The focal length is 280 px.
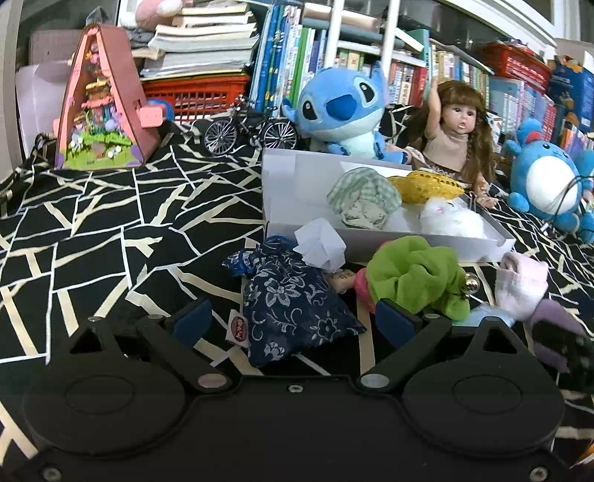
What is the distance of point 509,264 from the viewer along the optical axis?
209 millimetres

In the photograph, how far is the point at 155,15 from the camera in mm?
353

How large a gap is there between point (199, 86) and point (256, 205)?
29.8 cm

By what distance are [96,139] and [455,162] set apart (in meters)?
0.641

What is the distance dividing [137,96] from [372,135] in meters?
0.401

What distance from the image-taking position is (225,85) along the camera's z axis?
1.417 ft

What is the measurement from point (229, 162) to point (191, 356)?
380mm

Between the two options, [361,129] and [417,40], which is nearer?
[361,129]

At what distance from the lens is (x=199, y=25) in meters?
0.381

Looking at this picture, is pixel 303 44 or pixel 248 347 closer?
pixel 248 347

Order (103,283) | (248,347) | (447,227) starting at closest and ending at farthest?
(248,347), (103,283), (447,227)

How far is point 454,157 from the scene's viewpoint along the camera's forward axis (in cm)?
45.7

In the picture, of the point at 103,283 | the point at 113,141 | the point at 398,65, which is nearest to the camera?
the point at 103,283

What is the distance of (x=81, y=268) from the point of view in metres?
0.179

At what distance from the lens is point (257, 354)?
0.141 m

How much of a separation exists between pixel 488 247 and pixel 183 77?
532 mm

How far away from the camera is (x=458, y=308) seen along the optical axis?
6.48 inches

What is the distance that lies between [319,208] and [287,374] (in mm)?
188

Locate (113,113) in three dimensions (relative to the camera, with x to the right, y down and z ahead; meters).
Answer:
(-0.278, -0.185, 0.328)

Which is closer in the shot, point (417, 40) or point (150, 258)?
point (150, 258)

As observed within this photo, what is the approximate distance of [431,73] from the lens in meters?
0.496

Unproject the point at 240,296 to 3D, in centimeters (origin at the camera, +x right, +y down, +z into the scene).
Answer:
(-3.9, 4.4, 19.0)

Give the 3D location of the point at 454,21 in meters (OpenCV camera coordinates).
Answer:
(0.518, -0.692, 0.584)
